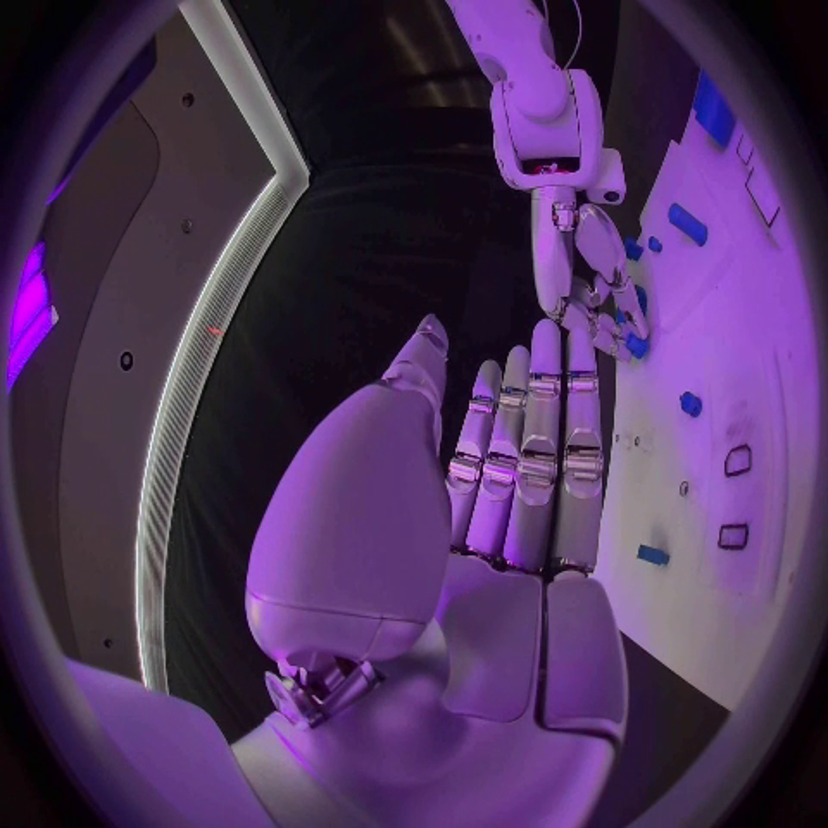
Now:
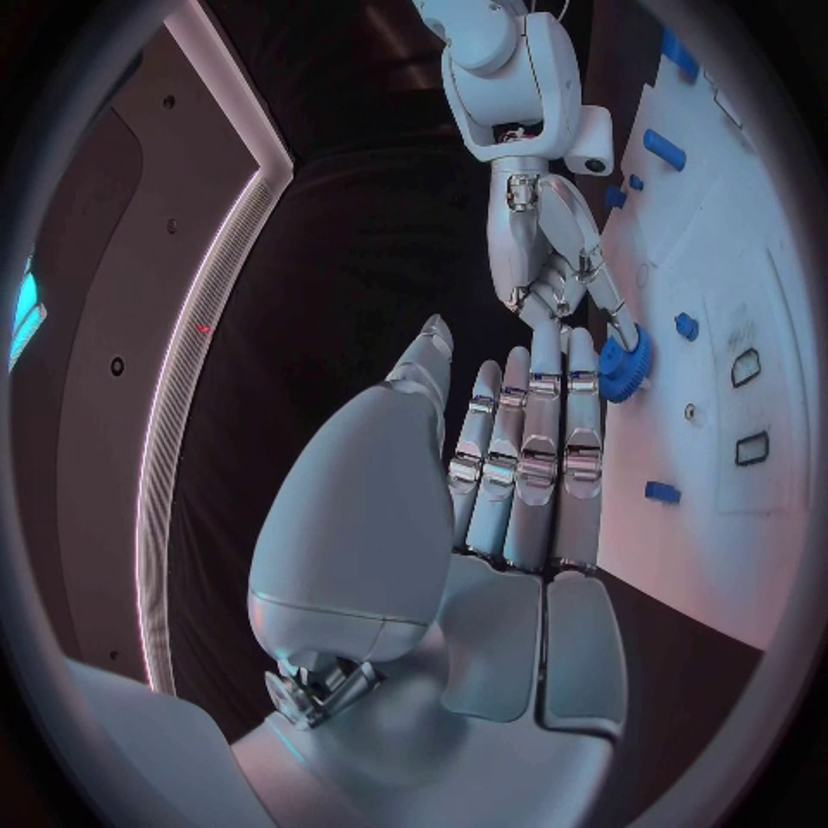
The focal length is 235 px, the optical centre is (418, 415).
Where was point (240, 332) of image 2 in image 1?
[250, 336]
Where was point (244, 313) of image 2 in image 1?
[254, 318]
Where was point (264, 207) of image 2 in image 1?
[279, 213]
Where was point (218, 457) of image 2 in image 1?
[223, 460]
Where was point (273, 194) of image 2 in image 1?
[288, 200]
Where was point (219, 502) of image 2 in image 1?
[223, 504]
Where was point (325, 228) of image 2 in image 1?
[339, 241]
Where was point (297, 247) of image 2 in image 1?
[310, 257]
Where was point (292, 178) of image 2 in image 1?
[308, 186]
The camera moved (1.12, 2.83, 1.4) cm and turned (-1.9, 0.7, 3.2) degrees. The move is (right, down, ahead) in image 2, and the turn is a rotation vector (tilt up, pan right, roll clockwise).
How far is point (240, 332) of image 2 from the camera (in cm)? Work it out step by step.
Same point in image 1: (250, 336)
Lens distortion: too large to triangulate
Depth ≈ 87.4 cm
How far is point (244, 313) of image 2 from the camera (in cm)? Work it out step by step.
Same point in image 1: (254, 318)
Lens distortion: too large to triangulate
Depth ≈ 89.8 cm
